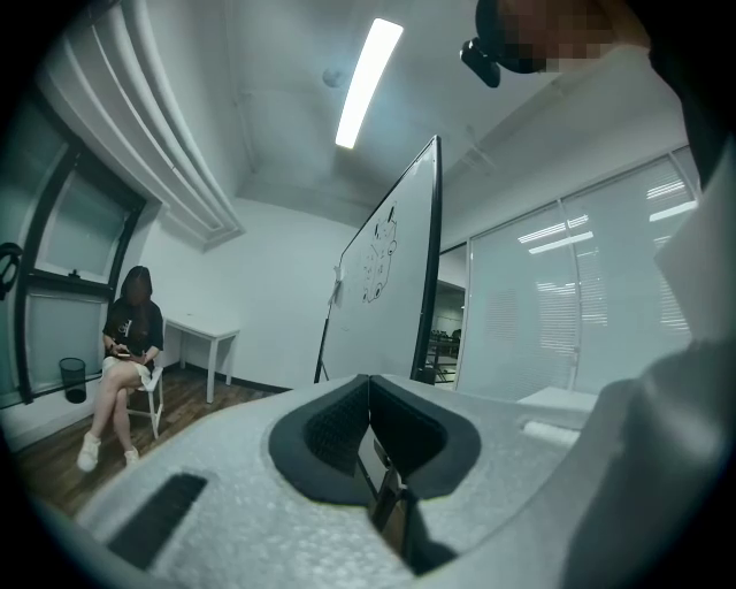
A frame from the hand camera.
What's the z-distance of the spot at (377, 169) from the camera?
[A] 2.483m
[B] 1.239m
[A]
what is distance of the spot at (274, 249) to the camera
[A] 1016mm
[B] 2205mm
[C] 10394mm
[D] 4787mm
[B]
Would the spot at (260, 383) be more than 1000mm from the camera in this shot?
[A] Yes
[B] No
[A]
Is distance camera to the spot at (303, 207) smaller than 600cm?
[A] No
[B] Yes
[B]
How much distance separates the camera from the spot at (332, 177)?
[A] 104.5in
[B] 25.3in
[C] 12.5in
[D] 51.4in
[A]
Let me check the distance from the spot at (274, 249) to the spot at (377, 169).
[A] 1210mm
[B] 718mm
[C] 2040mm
[C]
